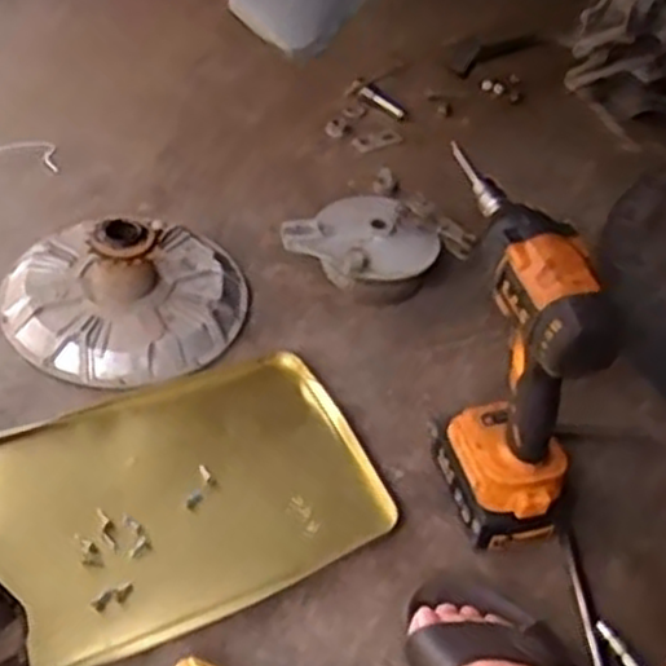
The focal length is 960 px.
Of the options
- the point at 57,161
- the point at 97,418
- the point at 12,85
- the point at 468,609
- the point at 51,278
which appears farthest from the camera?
the point at 12,85

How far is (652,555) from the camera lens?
2.572 feet

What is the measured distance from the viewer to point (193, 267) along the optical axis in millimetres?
925

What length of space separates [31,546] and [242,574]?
0.156 meters

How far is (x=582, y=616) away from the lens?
0.727m

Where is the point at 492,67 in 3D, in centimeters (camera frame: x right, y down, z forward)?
(22.3, -37.2, 134.8)

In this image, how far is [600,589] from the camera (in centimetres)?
76.3

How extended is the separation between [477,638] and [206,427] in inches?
11.26

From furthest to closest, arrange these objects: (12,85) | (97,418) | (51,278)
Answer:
1. (12,85)
2. (51,278)
3. (97,418)

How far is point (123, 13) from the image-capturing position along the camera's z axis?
140.6 centimetres

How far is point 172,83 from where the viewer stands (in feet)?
4.133

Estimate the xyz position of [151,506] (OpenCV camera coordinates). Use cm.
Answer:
(-14.1, 13.5, 75.1)

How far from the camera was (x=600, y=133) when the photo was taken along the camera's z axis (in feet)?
4.290

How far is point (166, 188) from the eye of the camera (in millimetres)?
1058

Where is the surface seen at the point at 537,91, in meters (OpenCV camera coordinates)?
(0.288, -0.341, 1.354)

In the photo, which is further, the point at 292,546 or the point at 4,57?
the point at 4,57

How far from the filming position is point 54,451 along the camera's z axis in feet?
2.548

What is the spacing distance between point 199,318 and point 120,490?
186 millimetres

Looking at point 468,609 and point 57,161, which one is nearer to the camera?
point 468,609

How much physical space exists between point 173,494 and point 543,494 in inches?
11.24

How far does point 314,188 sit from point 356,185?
0.053 m

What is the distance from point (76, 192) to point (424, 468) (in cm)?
49.0

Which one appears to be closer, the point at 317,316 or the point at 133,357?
the point at 133,357
